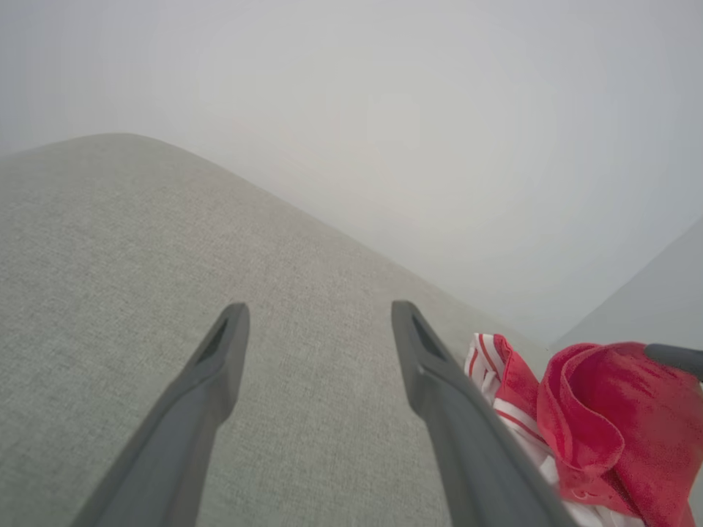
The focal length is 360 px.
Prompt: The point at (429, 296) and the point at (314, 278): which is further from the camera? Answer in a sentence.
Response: Out of the point at (429, 296) and the point at (314, 278), the one further from the camera is the point at (429, 296).

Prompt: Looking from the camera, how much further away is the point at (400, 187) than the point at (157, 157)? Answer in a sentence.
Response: Along the optical axis, the point at (400, 187) is offset behind the point at (157, 157) by 270 mm.

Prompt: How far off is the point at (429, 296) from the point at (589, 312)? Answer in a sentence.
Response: The segment joining the point at (589, 312) and the point at (429, 296) has a length of 513 mm.

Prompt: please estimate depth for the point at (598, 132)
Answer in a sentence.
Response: The point at (598, 132) is at a depth of 588 mm.

